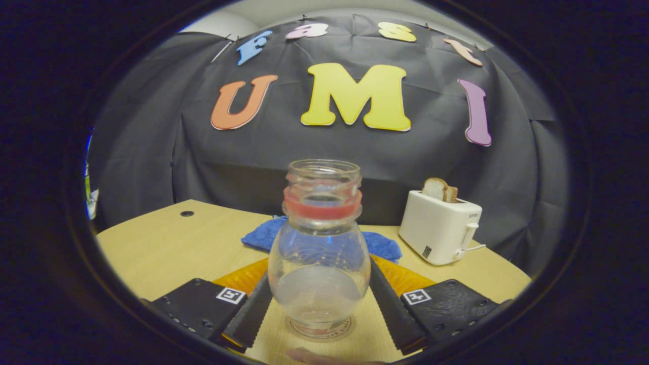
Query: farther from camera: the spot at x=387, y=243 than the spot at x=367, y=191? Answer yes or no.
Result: No.
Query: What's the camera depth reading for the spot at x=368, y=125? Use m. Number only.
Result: 0.491
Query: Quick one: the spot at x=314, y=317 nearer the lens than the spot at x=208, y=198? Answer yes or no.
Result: Yes.
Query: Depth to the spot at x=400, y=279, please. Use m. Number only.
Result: 0.091
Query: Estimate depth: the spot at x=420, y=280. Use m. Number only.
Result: 0.084
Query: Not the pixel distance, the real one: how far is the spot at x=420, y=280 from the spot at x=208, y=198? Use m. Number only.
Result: 0.728
